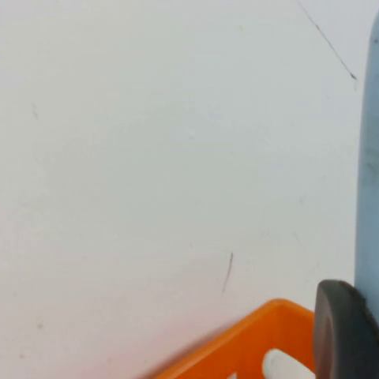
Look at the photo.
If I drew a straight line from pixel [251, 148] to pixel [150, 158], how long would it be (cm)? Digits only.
7.7
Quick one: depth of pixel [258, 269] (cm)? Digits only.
34.6
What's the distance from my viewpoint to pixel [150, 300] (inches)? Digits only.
11.4
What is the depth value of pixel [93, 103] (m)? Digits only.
0.232
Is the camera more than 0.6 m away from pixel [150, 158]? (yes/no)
No
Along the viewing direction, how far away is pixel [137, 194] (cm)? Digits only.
26.3
